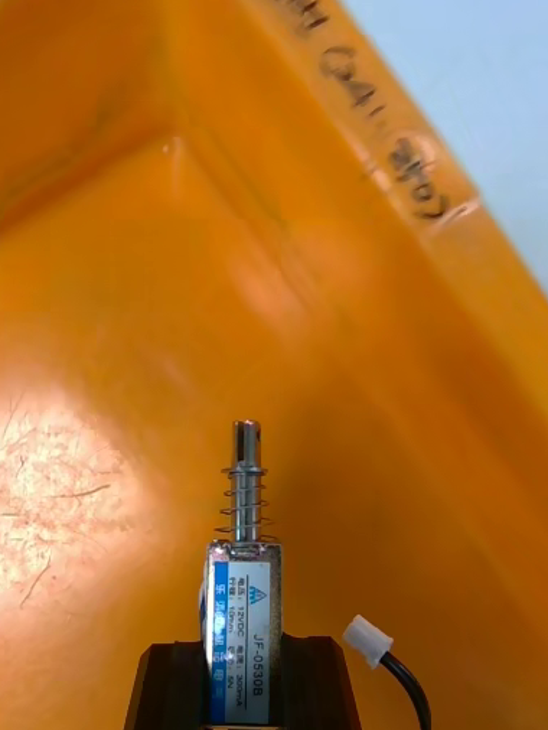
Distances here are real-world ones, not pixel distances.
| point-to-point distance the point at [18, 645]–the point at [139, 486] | 5 cm |
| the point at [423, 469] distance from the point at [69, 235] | 12 cm |
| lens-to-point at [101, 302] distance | 16 cm |
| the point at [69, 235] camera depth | 16 cm |
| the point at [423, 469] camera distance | 17 cm |
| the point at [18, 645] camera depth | 15 cm |
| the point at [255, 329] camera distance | 17 cm |
